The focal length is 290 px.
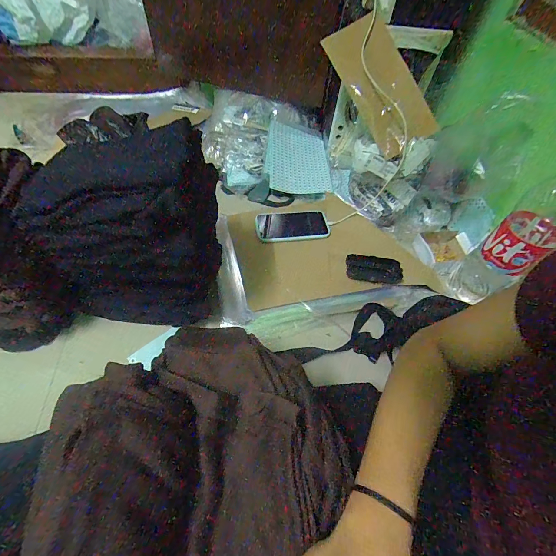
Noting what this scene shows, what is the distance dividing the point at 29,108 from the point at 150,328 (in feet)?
2.977

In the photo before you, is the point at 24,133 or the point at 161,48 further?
the point at 161,48

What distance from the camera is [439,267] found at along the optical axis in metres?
0.654

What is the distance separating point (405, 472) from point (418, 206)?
606 millimetres

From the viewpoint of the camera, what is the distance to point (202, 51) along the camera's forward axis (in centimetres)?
82.7

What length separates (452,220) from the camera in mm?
714

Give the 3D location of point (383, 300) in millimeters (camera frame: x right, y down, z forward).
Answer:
(213, 46, 600)

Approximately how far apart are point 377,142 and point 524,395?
52.5 centimetres

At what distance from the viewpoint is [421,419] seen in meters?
0.275

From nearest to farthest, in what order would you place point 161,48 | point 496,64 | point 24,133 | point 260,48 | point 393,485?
point 393,485
point 496,64
point 260,48
point 24,133
point 161,48

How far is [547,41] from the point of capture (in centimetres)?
45.5

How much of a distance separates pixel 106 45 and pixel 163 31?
0.390 meters

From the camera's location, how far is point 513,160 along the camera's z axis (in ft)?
1.695

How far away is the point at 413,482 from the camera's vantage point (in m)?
0.249

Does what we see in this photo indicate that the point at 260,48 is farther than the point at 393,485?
Yes

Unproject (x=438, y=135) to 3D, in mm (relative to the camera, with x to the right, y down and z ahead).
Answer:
(324, -288, 607)

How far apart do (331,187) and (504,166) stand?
35.7 centimetres

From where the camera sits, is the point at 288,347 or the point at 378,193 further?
the point at 378,193

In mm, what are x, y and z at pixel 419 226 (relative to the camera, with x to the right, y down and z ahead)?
(341, -123, 723)

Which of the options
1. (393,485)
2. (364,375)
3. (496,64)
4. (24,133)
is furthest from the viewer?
(24,133)

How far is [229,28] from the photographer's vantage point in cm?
70.1

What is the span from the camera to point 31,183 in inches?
17.17

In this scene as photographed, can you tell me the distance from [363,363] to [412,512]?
293 mm
